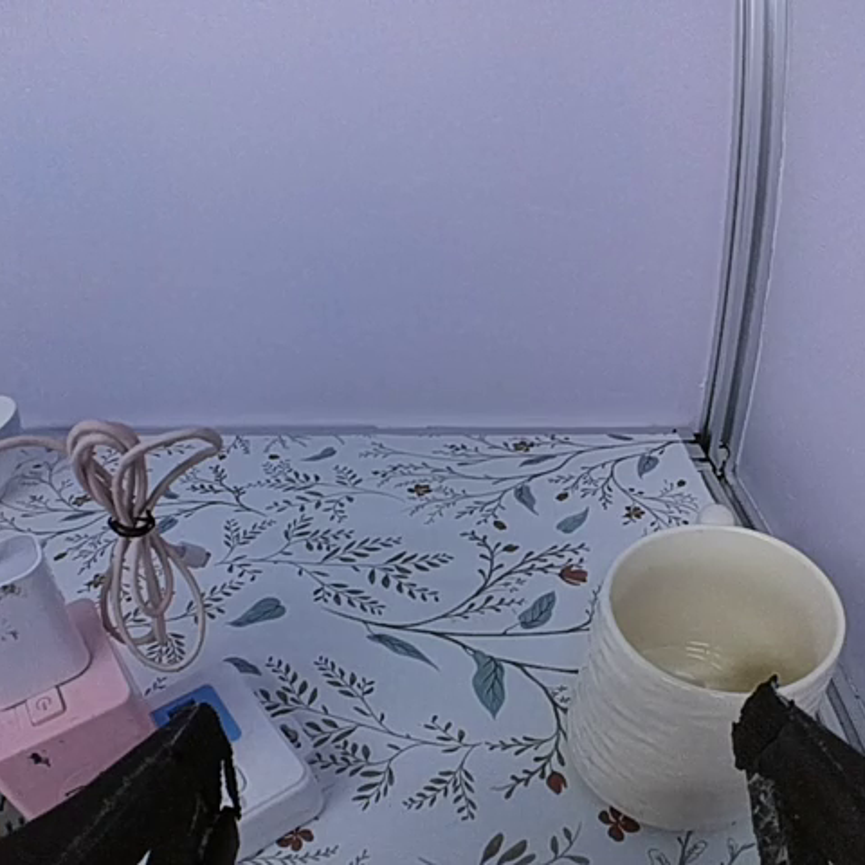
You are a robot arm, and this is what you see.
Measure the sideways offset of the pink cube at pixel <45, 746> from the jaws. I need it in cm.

Left: 12.9 cm

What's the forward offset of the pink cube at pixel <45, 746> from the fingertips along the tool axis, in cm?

2.0 cm

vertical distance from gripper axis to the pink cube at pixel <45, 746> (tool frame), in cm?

Down: 5.6 cm

